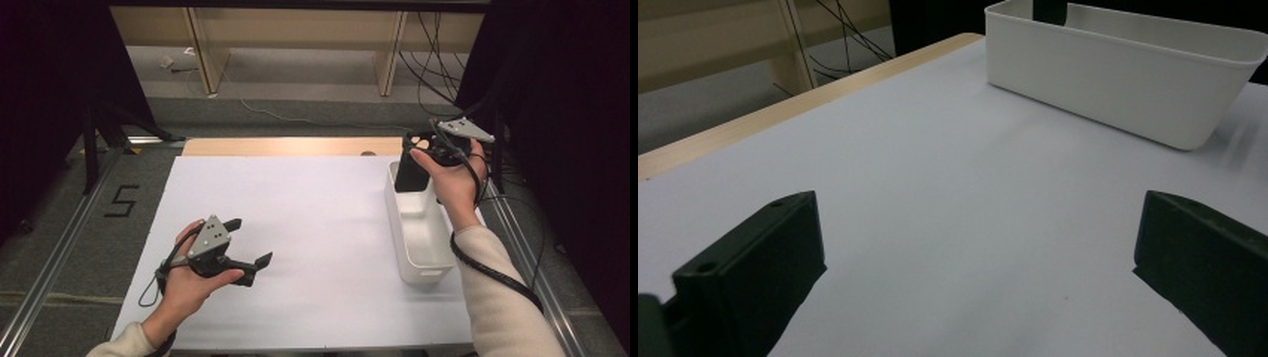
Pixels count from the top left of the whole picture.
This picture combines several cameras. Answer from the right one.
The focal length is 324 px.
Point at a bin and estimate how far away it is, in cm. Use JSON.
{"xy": [1115, 76], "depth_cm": 32.7}
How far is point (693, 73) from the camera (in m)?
1.306
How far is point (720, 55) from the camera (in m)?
1.345
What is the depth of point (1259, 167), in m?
0.313
